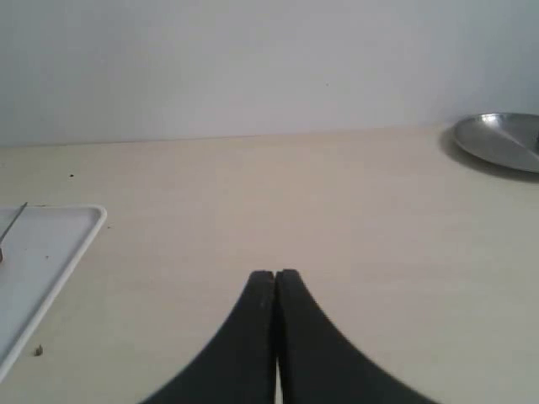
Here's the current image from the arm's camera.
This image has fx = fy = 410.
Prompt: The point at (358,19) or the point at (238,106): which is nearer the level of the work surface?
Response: point at (238,106)

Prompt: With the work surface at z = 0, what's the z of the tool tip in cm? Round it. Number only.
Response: 18

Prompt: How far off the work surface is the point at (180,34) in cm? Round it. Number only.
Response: 16

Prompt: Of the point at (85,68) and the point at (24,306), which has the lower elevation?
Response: point at (24,306)

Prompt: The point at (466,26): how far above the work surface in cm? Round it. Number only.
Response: 15

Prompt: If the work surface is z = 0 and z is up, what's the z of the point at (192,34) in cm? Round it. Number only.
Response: 16

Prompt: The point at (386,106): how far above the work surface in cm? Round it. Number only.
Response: 4

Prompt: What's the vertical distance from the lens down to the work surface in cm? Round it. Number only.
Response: 27

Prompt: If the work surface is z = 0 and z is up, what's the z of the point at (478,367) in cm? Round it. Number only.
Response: 0

